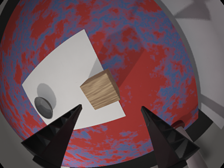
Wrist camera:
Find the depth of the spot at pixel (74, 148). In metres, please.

0.318

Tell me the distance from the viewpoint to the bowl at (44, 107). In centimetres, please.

23.0

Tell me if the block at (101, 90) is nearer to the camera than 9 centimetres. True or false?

false

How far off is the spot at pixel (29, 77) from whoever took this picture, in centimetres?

19.7

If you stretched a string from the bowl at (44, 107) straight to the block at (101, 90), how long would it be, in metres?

0.253

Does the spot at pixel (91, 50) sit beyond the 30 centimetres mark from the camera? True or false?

false

